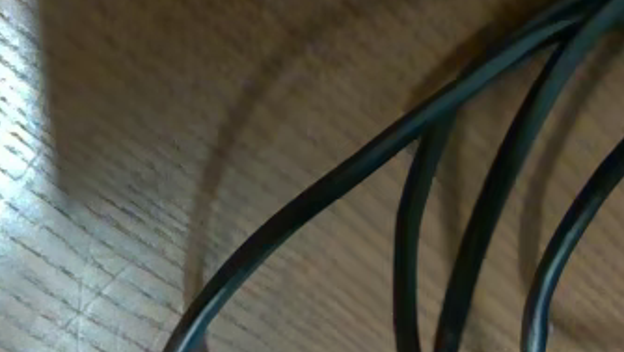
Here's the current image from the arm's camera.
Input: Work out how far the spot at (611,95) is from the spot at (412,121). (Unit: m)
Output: 0.046 meters or so.
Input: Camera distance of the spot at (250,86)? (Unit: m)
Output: About 0.126 meters from the camera.
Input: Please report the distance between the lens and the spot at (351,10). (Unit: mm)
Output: I'd estimate 124 millimeters.
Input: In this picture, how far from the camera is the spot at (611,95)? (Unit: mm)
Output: Estimated at 144 millimeters.
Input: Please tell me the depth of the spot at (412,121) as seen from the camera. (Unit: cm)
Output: That's 13.5 centimeters.
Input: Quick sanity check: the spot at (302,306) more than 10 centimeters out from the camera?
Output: yes
